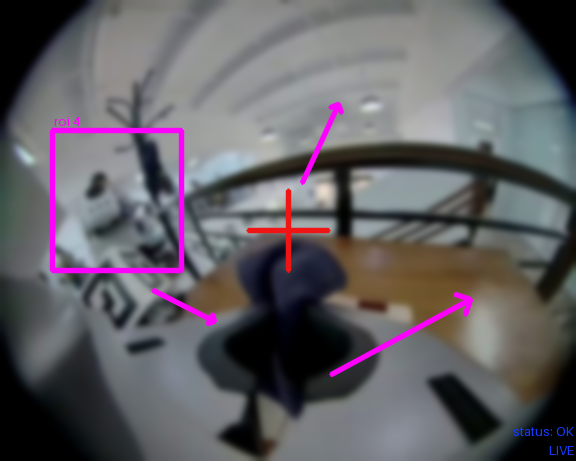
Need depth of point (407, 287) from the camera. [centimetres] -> 22.7 centimetres.
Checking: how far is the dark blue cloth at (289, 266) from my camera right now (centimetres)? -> 10.2 centimetres.
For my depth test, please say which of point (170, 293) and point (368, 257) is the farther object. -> Point (368, 257).
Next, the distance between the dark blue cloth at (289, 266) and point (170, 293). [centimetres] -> 13.6 centimetres.
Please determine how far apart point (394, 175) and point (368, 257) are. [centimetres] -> 180.4 centimetres.
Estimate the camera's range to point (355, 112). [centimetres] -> 432.7 centimetres.
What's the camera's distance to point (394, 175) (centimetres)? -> 144.9 centimetres.
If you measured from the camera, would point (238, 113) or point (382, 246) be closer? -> Point (382, 246).
